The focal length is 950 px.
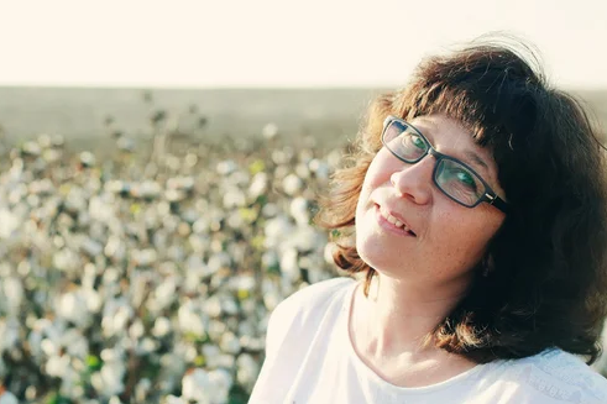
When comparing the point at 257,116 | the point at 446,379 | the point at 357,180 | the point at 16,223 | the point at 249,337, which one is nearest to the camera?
the point at 446,379

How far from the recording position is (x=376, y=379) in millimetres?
1510

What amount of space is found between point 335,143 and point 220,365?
7484mm

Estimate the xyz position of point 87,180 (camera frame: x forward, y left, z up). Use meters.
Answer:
(4.31, 0.99, 0.10)

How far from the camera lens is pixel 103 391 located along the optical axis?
2.90 m

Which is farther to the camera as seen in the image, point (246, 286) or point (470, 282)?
point (246, 286)

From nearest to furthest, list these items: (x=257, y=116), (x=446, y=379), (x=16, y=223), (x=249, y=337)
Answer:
(x=446, y=379) → (x=249, y=337) → (x=16, y=223) → (x=257, y=116)

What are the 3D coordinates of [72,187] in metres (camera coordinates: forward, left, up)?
(4.01, 0.98, 0.06)

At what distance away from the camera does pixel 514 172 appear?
1482mm

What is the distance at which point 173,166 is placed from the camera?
5114 mm

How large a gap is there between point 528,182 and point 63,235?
2775 mm

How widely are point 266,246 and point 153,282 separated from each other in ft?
1.59

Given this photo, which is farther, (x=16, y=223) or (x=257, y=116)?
(x=257, y=116)

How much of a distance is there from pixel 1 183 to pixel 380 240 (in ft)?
10.7

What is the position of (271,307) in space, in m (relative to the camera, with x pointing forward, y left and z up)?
(3.46, 0.12, -0.38)

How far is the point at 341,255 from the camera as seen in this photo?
6.48 ft

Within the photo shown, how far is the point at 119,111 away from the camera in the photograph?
1314 centimetres

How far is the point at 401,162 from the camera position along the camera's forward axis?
1.49 m

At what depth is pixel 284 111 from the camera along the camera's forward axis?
648 inches

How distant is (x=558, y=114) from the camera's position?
150 centimetres

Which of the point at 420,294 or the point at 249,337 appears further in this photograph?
the point at 249,337

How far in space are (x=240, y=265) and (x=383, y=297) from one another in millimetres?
2233

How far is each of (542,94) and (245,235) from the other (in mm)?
2511
